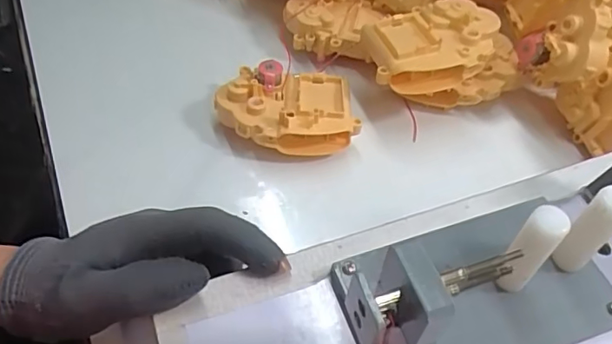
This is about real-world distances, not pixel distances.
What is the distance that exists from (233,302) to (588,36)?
28.8cm

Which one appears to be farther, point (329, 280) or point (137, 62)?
point (137, 62)

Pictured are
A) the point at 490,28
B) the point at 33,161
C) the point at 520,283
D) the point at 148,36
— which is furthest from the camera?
the point at 33,161

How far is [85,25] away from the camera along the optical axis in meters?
0.529

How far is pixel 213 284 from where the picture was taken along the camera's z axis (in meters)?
0.250

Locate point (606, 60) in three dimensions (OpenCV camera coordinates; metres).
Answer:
(0.204, -0.076, 0.355)

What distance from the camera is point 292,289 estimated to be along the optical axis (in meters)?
0.248

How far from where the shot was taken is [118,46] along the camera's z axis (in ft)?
1.792

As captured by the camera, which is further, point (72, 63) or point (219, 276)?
point (72, 63)

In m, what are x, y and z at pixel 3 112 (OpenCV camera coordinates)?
(-0.339, -0.067, 0.583)

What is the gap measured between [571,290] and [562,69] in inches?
7.09

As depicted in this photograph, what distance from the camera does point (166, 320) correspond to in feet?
0.777

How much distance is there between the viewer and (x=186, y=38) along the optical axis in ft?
1.735

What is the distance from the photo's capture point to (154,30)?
520mm

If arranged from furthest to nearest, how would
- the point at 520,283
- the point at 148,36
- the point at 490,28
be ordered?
the point at 148,36 > the point at 490,28 > the point at 520,283

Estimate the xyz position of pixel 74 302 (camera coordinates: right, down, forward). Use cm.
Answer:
(-10.8, 6.1, 24.2)

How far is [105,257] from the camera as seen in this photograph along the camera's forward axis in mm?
254

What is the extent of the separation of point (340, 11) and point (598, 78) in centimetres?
20.4

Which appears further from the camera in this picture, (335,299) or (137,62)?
(137,62)

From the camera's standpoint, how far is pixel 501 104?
421mm

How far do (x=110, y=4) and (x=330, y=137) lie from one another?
280mm

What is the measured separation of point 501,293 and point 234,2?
0.379 metres

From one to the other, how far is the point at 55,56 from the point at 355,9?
340 millimetres
